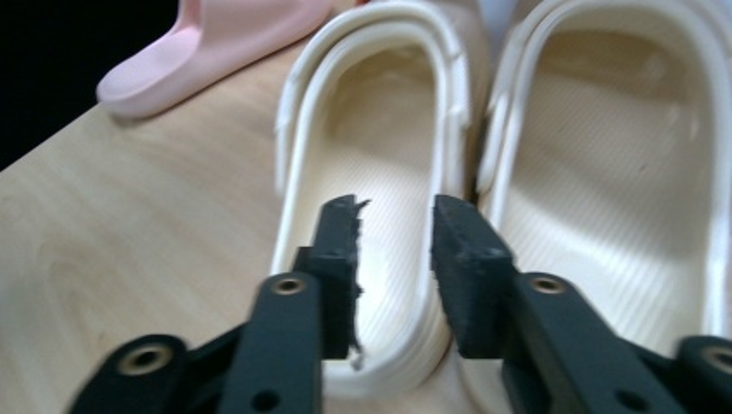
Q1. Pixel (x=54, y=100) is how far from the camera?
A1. ~0.427 m

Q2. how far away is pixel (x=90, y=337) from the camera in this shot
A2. ~0.233 m

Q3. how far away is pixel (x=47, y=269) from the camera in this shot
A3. ~0.276 m

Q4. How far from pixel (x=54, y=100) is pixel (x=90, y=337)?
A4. ~0.336 m

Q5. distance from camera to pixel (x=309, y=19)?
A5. ~0.374 m

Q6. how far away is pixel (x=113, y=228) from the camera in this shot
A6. ~0.286 m

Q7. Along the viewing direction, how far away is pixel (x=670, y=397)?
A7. ~0.049 m

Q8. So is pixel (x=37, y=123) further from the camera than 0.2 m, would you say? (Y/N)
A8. Y

